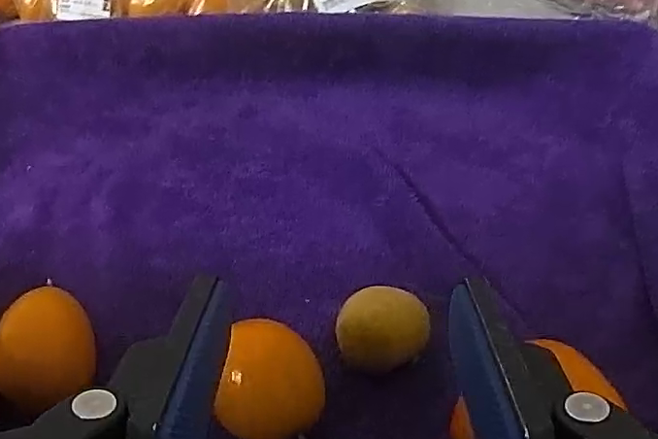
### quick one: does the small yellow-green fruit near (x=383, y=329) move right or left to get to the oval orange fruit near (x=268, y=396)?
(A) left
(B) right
(A) left

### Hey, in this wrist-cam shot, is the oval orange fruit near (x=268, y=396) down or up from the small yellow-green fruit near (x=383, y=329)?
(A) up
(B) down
(B) down

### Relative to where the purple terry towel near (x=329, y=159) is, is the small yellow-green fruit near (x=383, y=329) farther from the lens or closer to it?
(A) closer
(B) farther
(A) closer

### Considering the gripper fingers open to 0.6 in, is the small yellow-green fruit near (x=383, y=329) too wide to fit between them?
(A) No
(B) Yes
(B) Yes

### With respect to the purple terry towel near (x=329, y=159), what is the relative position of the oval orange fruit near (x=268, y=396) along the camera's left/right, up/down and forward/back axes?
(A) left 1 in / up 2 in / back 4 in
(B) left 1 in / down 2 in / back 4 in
(B) left 1 in / down 2 in / back 4 in

